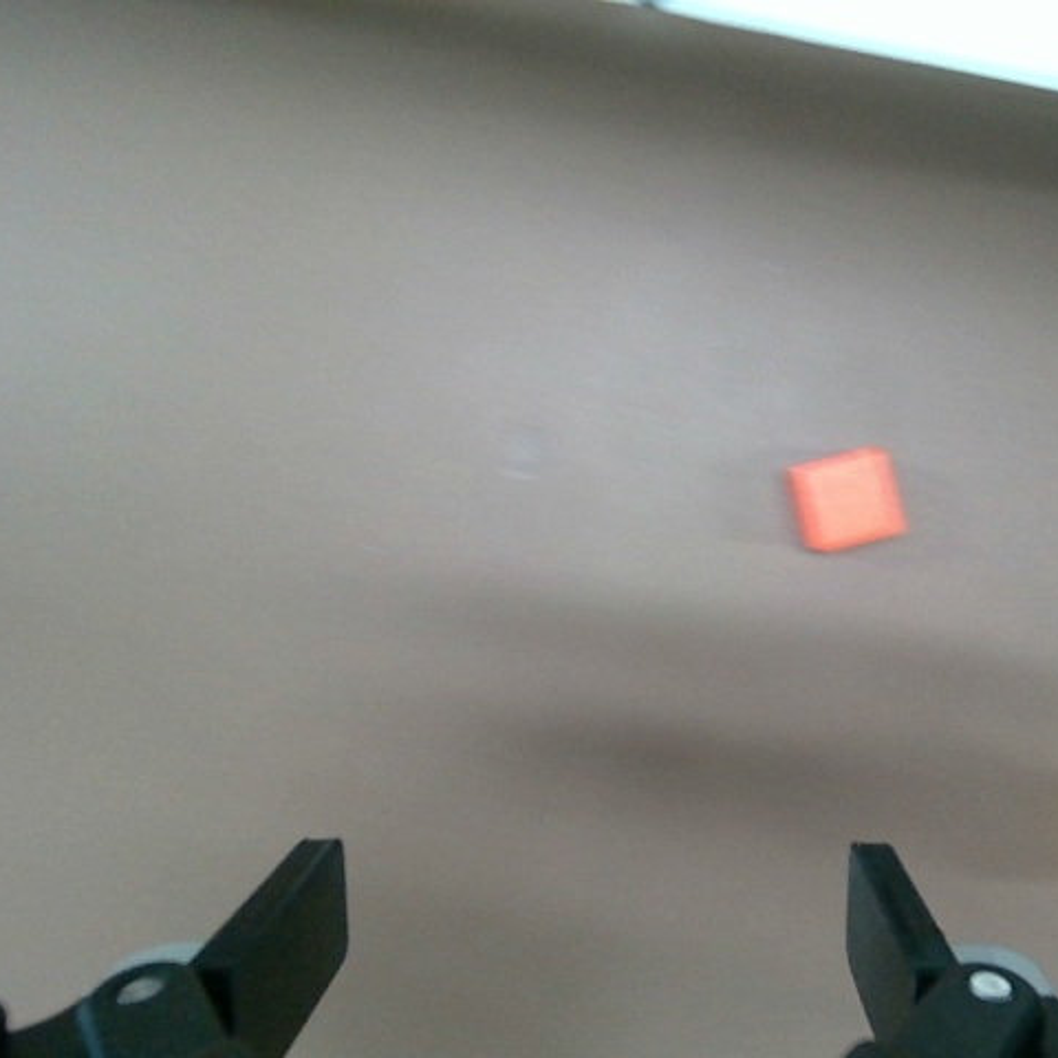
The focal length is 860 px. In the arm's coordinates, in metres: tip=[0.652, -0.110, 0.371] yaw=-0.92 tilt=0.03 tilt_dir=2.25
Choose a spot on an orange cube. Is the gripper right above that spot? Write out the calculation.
Orange cube: pixel (845, 494)
Going straight down, the gripper lands at: (657, 584)
Offset right in the picture ≈ 0.109 m
Offset up in the picture ≈ 0.057 m
Picture right, in the arm's axes = (cos(yaw), sin(yaw)) = (cos(-0.92), sin(-0.92)) = (0.606, -0.796)
Picture up, in the arm's axes = (-sin(yaw), cos(yaw)) = (0.796, 0.606)
Move = offset right × picture right + offset up × picture up = 0.109 × (0.606, -0.796) + 0.057 × (0.796, 0.606) = (0.111, -0.052) m
Target = tip + move = (0.652, -0.110) + (0.111, -0.052) = (0.763, -0.162) m
Distance to move = √(0.111² + (-0.052)²) = 0.123 m
Lined up (within 0.02 m)? 0.123 ≥ 0.02, so no
